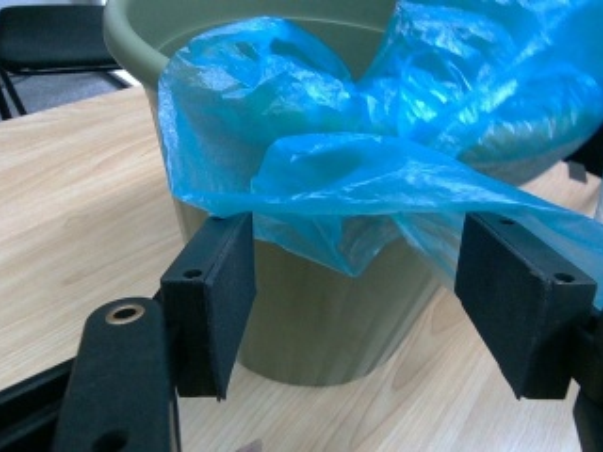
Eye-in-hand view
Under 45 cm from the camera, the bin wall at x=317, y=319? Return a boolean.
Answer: True
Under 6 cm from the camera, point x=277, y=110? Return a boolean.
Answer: False
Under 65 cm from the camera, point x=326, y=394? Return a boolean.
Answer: True
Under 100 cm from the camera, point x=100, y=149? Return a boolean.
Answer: True
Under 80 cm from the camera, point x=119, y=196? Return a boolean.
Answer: True
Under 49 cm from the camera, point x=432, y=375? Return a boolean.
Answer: True
